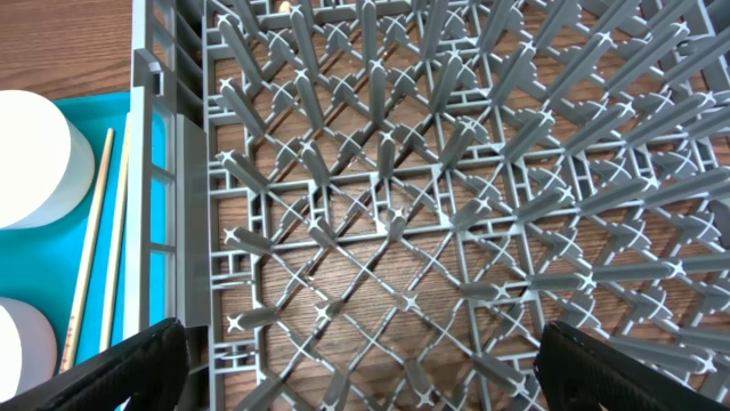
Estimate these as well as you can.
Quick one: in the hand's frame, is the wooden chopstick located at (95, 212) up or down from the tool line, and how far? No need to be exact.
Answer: The up/down offset of the wooden chopstick located at (95, 212) from the tool axis, in the end effector's frame, is 7 centimetres down.
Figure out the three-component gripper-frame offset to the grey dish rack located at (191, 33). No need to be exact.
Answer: 15 centimetres left, 7 centimetres up and 29 centimetres forward, relative to the hand.
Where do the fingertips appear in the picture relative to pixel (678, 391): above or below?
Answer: The fingertips appear above pixel (678, 391) in the picture.
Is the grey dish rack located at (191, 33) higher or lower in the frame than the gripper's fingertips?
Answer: In the frame, the grey dish rack located at (191, 33) appears higher than the gripper's fingertips.
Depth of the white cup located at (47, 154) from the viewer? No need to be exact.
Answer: I'd estimate 29 centimetres.
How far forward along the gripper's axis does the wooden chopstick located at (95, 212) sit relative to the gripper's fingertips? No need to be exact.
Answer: The wooden chopstick located at (95, 212) is 22 centimetres ahead.
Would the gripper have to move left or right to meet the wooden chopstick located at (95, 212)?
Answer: Left, I think.
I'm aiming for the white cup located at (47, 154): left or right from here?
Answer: Left.
